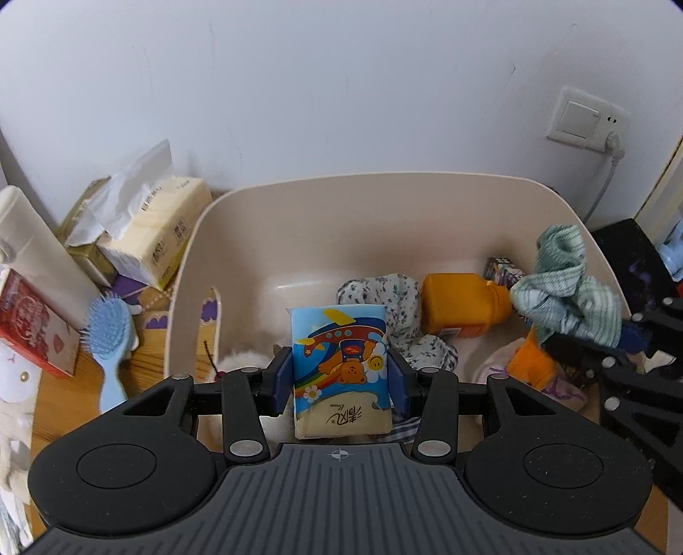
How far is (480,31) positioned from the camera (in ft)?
0.85

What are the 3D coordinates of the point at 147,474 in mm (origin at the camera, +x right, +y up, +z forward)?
(-40, -39, 46)

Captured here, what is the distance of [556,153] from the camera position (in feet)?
1.36

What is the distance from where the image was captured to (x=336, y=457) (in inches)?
2.37

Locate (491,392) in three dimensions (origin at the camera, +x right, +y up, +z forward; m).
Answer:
(0.042, -0.032, 0.083)

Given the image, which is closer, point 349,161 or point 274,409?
point 274,409

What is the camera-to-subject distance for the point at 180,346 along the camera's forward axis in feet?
0.55

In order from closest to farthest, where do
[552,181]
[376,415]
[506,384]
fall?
[506,384] → [376,415] → [552,181]

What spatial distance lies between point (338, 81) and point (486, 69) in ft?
0.60

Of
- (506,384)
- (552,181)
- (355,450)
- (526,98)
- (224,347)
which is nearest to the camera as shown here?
(355,450)

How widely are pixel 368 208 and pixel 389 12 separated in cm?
22.0

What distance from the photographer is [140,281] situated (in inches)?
12.76

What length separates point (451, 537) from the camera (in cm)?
3.7

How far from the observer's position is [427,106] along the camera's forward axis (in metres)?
0.34

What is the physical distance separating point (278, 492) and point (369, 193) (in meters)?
0.23

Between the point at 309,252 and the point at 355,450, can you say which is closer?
the point at 355,450

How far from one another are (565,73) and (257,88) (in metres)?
0.41

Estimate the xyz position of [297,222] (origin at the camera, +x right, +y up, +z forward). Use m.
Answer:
(-0.041, 0.049, 0.255)

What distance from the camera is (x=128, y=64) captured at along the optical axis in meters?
0.22

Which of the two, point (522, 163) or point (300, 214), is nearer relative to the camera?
point (300, 214)

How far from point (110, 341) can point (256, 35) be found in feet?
1.12

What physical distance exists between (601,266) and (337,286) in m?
0.24

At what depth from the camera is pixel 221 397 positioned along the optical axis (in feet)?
0.27
